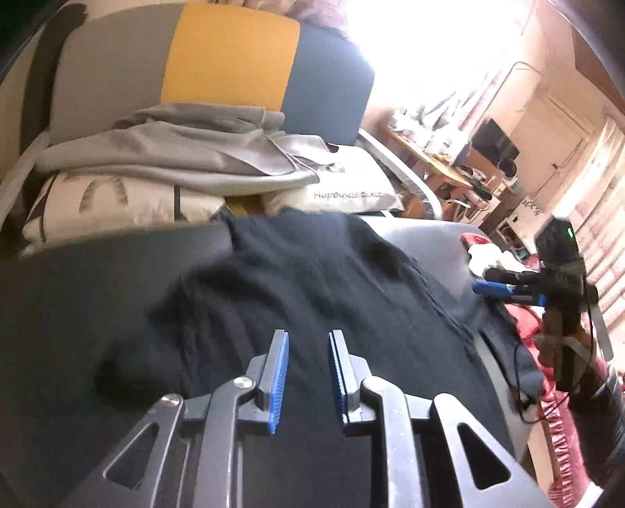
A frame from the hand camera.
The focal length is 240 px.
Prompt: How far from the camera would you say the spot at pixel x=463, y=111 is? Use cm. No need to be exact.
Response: About 107 cm from the camera.

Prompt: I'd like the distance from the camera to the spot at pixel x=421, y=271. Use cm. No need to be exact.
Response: Roughly 35 cm from the viewpoint.

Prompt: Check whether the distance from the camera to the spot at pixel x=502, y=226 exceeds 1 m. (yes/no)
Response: yes

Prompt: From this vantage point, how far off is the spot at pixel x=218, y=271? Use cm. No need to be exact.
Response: Somewhere near 21 cm.

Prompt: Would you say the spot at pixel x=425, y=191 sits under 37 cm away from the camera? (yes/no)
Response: no

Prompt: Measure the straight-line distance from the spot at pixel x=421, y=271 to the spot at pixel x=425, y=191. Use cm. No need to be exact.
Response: Roughly 52 cm.

